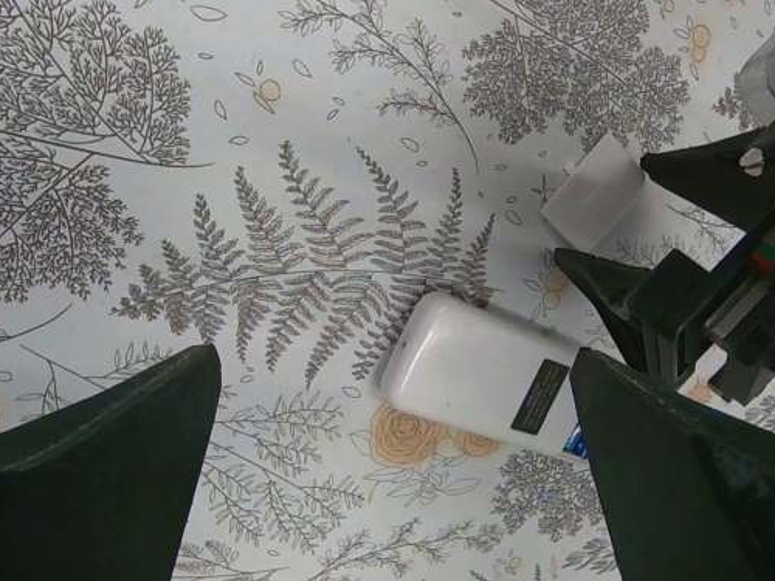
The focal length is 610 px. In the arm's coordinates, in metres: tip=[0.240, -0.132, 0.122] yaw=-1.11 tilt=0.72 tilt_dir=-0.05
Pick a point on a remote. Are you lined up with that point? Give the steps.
Remote: at (484, 375)
Going straight down, the gripper lands at: (294, 272)
Error right in the image ~ 0.077 m
Error up in the image ~ -0.049 m
Image right, in the arm's axes = (cos(yaw), sin(yaw)) = (cos(-1.11), sin(-1.11)) = (0.445, -0.896)
Image up, in the arm's axes = (-sin(yaw), cos(yaw)) = (0.896, 0.445)
Move = error right * image right + error up * image up = 0.077 * (0.445, -0.896) + (-0.049) * (0.896, 0.445) = (-0.010, -0.091) m
Target = tip + move = (0.240, -0.132) + (-0.010, -0.091) = (0.230, -0.223) m
Distance to move = sqrt((-0.010)**2 + (-0.091)**2) = 0.092 m
Lined up (within 0.02 m)? 0.092 >= 0.02, so no
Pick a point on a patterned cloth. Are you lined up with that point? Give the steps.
Patterned cloth: at (152, 146)
Going straight down, the gripper lands at: (294, 272)
Error right in the image ~ -0.049 m
Error up in the image ~ 0.050 m
Image right, in the arm's axes = (cos(yaw), sin(yaw)) = (cos(-1.11), sin(-1.11)) = (0.445, -0.896)
Image up, in the arm's axes = (-sin(yaw), cos(yaw)) = (0.896, 0.445)
Move = error right * image right + error up * image up = -0.049 * (0.445, -0.896) + 0.050 * (0.896, 0.445) = (0.023, 0.066) m
Target = tip + move = (0.240, -0.132) + (0.023, 0.066) = (0.263, -0.066) m
Distance to move = sqrt(0.023**2 + 0.066**2) = 0.070 m
Lined up (within 0.02 m)? 0.070 >= 0.02, so no
